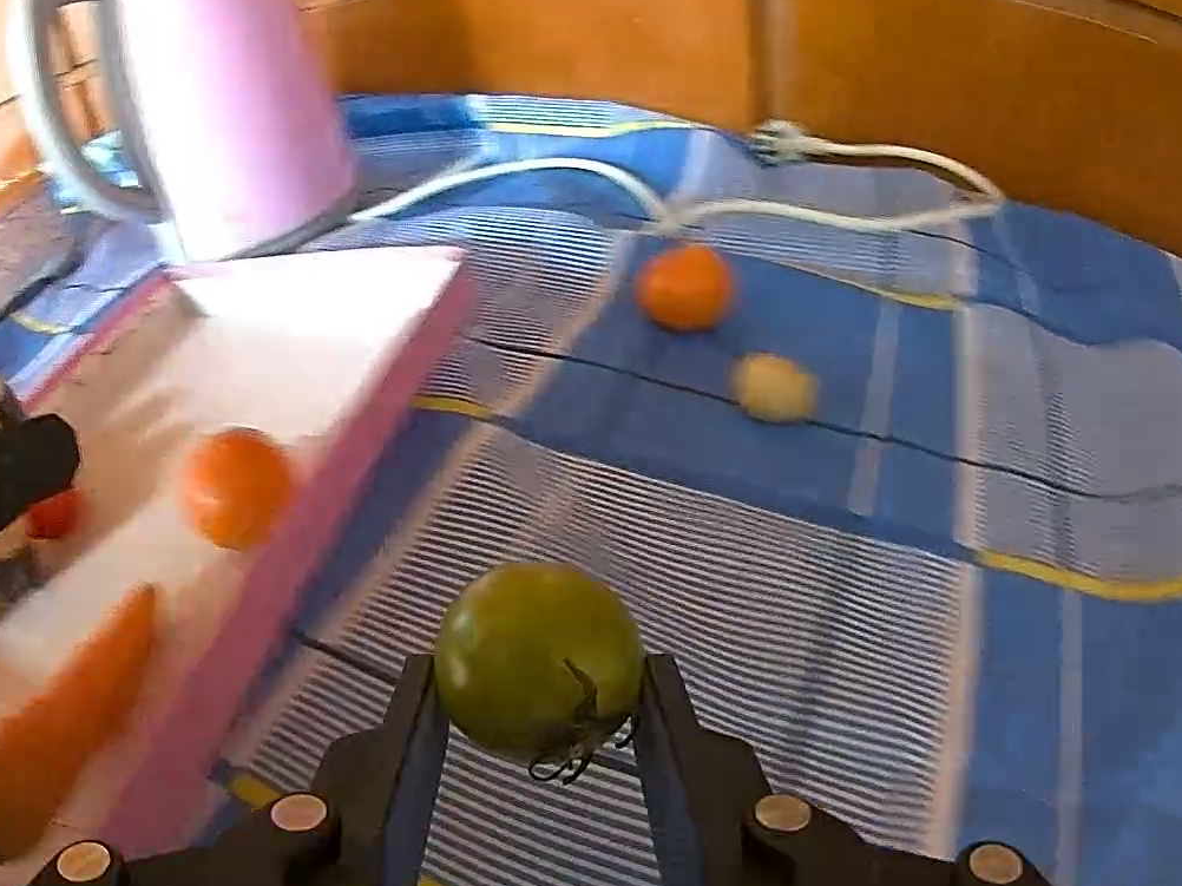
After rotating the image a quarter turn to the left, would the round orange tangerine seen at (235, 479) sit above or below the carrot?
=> above
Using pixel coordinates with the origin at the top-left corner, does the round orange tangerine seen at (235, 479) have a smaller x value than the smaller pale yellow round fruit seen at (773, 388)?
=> yes
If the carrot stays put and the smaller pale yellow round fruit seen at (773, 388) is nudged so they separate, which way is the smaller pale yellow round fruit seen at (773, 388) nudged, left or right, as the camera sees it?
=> right
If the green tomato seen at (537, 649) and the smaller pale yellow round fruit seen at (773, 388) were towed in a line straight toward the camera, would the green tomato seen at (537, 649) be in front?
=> yes
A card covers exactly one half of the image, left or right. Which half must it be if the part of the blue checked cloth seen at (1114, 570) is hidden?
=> right
